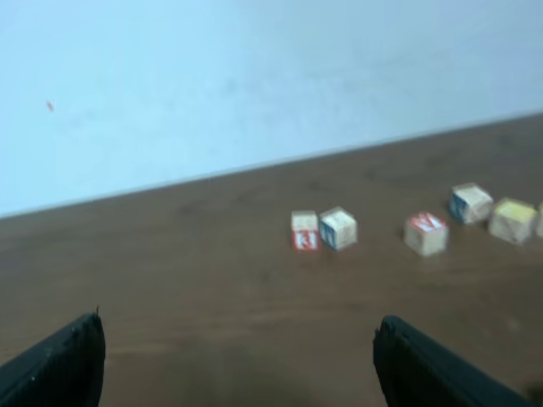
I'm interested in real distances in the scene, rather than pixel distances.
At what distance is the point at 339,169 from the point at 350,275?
0.810 feet

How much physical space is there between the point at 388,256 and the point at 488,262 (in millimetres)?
95

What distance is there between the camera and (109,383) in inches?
12.00

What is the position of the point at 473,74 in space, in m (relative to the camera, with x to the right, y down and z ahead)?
(0.333, -0.215, 0.635)

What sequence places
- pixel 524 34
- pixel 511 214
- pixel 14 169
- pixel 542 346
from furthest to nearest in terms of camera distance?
1. pixel 524 34
2. pixel 14 169
3. pixel 511 214
4. pixel 542 346

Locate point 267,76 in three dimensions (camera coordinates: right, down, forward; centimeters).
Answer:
(-0.7, -19.3, 56.0)

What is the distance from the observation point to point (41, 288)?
419 millimetres

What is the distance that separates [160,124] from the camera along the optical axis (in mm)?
560

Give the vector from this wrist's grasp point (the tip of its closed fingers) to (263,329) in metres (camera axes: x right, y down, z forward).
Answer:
(0.001, 0.084, 0.249)

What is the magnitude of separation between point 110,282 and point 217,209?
0.592ft

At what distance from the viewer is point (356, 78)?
59.3cm

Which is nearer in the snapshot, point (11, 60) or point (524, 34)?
point (11, 60)

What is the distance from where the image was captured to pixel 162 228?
507mm

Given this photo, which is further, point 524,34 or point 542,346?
point 524,34

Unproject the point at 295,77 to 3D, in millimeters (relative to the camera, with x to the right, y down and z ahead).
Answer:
(36, -194, 570)

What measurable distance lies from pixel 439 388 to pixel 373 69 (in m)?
0.592

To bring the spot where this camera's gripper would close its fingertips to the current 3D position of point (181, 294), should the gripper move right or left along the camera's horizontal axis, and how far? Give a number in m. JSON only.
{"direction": "left", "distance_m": 0.089}

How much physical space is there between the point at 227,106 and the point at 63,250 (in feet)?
1.045

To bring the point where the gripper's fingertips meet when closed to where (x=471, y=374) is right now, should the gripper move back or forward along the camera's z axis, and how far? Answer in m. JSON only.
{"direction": "back", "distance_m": 0.028}

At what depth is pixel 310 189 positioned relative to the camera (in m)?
0.558

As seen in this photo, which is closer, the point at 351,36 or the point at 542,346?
the point at 542,346

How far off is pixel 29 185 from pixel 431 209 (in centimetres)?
60.3

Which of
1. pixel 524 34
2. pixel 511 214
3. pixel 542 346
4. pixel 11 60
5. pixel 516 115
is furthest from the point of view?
pixel 516 115

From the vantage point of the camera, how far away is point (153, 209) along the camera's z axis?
1.815 ft

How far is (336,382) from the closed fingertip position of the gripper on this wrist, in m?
0.233

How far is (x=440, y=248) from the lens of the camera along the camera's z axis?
411 millimetres

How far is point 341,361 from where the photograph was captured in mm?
309
